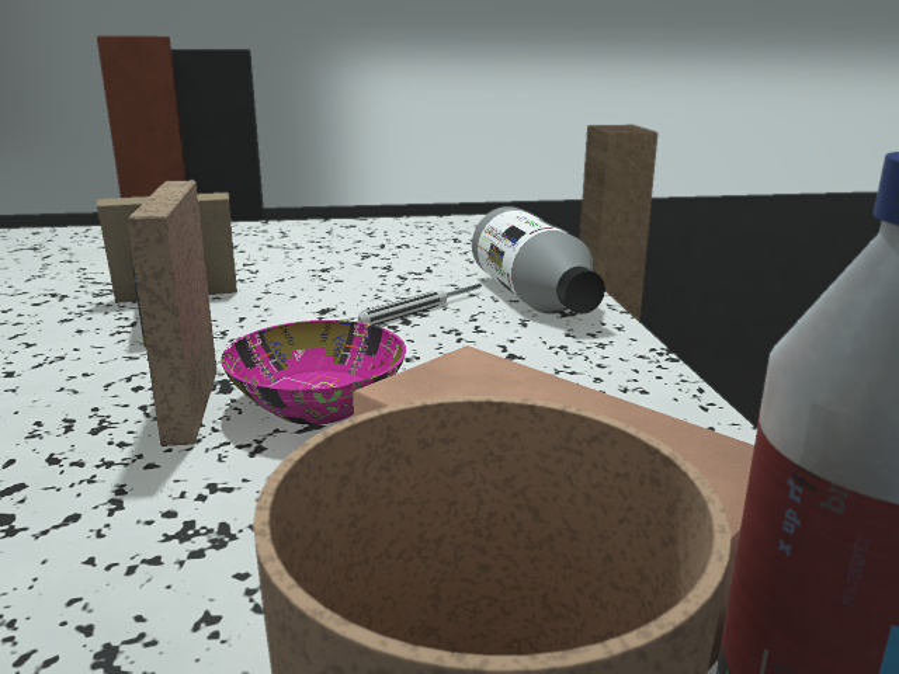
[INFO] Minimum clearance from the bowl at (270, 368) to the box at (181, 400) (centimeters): 1.2
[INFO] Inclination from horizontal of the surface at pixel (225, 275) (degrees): 77
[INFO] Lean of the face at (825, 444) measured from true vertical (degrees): 0
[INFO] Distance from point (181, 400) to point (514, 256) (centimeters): 26.9
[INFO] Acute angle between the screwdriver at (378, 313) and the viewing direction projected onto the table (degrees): 47
